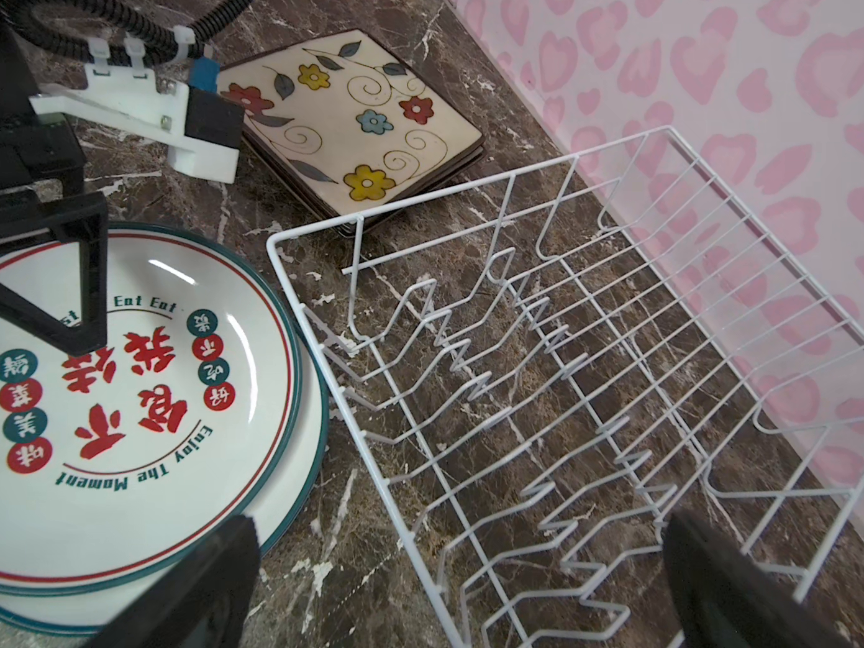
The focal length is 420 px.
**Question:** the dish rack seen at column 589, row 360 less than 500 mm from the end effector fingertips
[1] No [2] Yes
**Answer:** [2]

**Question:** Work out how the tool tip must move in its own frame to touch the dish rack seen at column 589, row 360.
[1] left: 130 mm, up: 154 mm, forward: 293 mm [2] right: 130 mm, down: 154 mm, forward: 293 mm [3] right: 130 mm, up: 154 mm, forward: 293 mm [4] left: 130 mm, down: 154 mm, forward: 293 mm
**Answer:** [2]

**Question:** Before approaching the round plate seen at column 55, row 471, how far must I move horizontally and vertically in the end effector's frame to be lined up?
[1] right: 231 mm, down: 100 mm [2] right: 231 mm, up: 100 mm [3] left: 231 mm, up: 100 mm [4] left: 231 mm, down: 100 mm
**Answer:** [4]

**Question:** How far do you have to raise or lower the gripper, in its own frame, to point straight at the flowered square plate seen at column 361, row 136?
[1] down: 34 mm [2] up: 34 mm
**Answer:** [2]

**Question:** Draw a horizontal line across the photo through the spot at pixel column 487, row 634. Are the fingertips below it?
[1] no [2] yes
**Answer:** [1]

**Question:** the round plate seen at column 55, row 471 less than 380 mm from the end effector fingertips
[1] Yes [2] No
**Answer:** [1]

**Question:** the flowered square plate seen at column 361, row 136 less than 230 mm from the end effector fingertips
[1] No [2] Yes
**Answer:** [1]

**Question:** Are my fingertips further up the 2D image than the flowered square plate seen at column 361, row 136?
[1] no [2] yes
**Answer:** [1]

